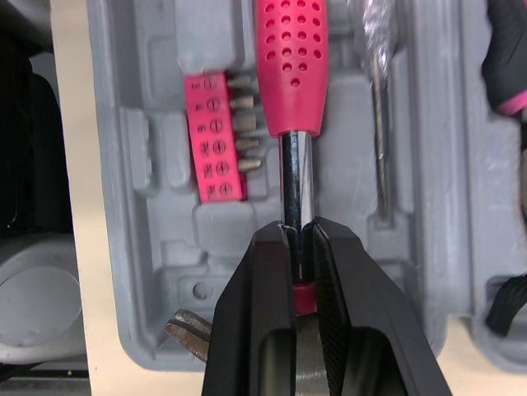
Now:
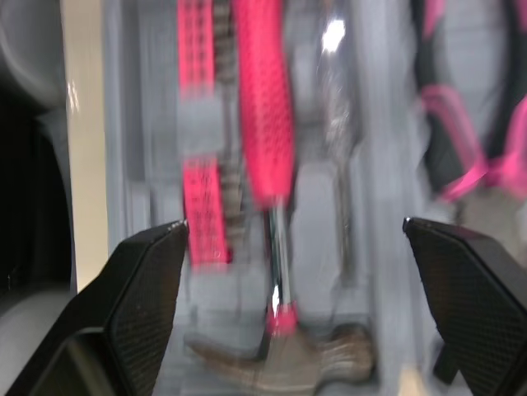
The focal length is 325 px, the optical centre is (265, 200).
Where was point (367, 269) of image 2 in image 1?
[408, 206]
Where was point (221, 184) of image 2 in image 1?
[232, 110]
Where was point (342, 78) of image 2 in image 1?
out of view
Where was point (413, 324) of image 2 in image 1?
[463, 269]
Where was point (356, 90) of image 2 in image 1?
out of view
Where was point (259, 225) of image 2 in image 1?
[278, 158]
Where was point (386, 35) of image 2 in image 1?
out of view
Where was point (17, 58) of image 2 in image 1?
out of view
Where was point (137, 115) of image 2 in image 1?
[130, 32]
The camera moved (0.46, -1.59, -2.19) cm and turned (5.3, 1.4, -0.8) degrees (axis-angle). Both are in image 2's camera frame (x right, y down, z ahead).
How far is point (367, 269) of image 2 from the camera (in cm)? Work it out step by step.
Same point in image 1: (408, 206)
Lens distortion: small
Without the rotation = (408, 206) rotated by (-5.3, -1.4, 0.8) degrees = (399, 238)
Shift in x = 399 - 367 = 32 px
Pixels from centre = 399 - 265 = 134 px
Depth = (focal length * move right - pixels from centre * move ahead) / shift = (325 * 0.46 - 134 * (-2.19)) / 32 = (149.5 - (-293.46)) / 32 = 442.96 / 32 = 13.8 cm
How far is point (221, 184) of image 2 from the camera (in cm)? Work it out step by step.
Same point in image 1: (232, 110)
Lens distortion: small
Without the rotation = (232, 110) rotated by (-5.3, -1.4, 0.8) degrees = (226, 141)
Shift in y = 141 - 184 = -43 px
Pixels from centre = 141 - 200 = -59 px
Depth = (focal length * move down - pixels from centre * move ahead) / shift = (325 * (-1.59) - (-59) * (-2.19)) / (-43) = (-516.75 - 129.21) / (-43) = -645.96 / (-43) = 15.0 cm
